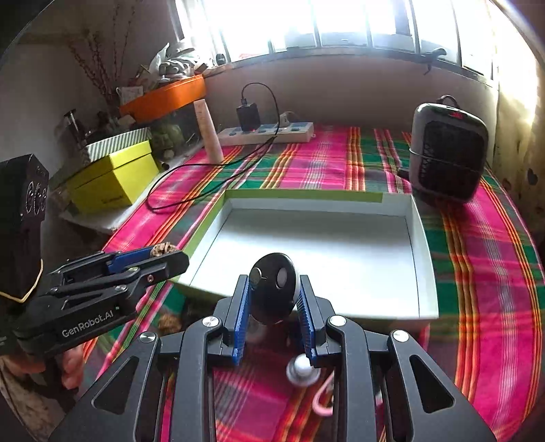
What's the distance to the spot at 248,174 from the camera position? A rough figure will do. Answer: ~0.37m
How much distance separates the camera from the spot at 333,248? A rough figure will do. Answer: ~0.22m
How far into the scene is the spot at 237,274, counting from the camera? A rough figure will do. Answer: ~0.22m
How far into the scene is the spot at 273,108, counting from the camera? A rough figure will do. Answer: ~0.57m
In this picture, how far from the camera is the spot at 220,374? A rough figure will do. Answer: ~0.14m
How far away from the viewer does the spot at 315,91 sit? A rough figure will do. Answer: ~0.50m
